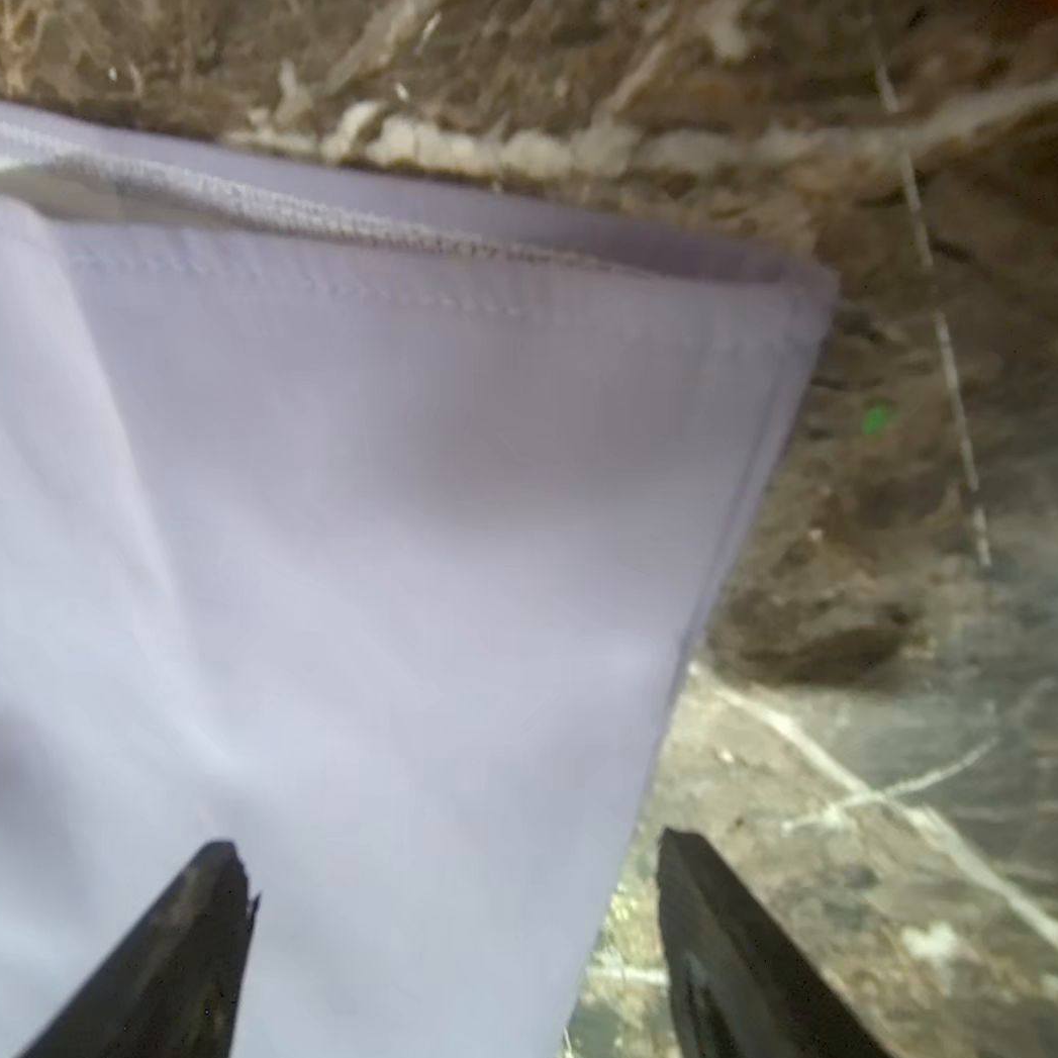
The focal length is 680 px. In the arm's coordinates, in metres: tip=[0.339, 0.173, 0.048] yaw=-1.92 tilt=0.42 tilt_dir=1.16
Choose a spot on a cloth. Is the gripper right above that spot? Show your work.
Cloth: at (88, 497)
Where the gripper would land: (533, 706)
Error right in the picture ≈ -0.088 m
Error up in the picture ≈ 0.029 m
Picture right, in the arm's axes = (cos(yaw), sin(yaw)) = (cos(-1.92), sin(-1.92)) = (-0.342, -0.940)
Picture up, in the arm's axes = (-sin(yaw), cos(yaw)) = (0.940, -0.342)
Move = error right * picture right + error up * picture up = -0.088 * (-0.342, -0.940) + 0.029 * (0.940, -0.342) = (0.057, 0.073) m
New position = tip + move = (0.339, 0.173) + (0.057, 0.073) = (0.396, 0.246) m
Distance to move = sqrt(0.057^2 + 0.073^2) = 0.093 m
Lined up (within 0.02 m)? 0.093 >= 0.02, so no
